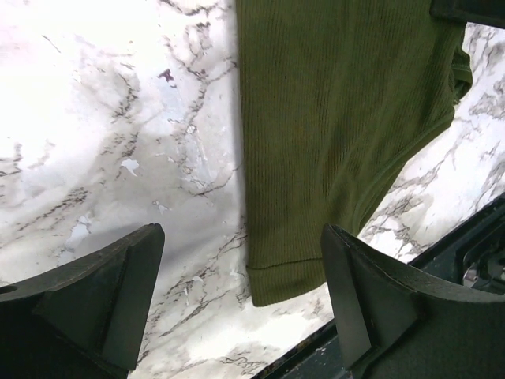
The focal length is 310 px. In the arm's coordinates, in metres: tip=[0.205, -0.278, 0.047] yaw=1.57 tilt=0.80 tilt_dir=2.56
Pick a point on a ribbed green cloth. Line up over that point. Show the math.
Ribbed green cloth: pixel (351, 83)
Going straight down, the gripper lands at: (213, 214)
Error right in the image ~ 0.088 m
Error up in the image ~ 0.075 m
Image right, in the arm's axes = (cos(yaw), sin(yaw)) = (cos(1.57), sin(1.57)) = (0.001, 1.000)
Image up, in the arm's axes = (-sin(yaw), cos(yaw)) = (-1.000, 0.001)
Move = error right * image right + error up * image up = 0.088 * (0.001, 1.000) + 0.075 * (-1.000, 0.001) = (-0.075, 0.088) m
Target = tip + move = (0.205, -0.278) + (-0.075, 0.088) = (0.130, -0.190) m
Length of the move = sqrt((-0.075)**2 + 0.088**2) = 0.116 m
Already lined up (within 0.02 m)? 0.116 >= 0.02, so no
